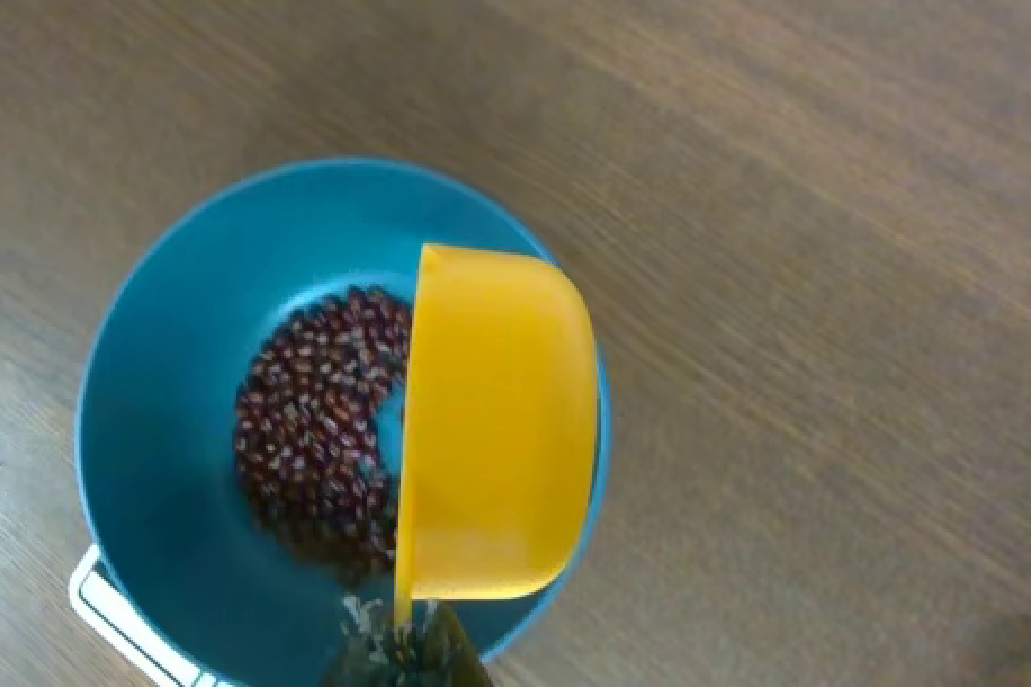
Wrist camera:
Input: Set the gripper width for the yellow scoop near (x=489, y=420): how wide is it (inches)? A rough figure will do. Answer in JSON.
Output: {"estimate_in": 1}
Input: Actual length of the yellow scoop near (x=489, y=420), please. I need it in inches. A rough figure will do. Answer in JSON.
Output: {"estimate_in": 2}
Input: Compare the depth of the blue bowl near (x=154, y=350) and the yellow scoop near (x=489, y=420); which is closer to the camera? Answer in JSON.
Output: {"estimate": "yellow scoop"}
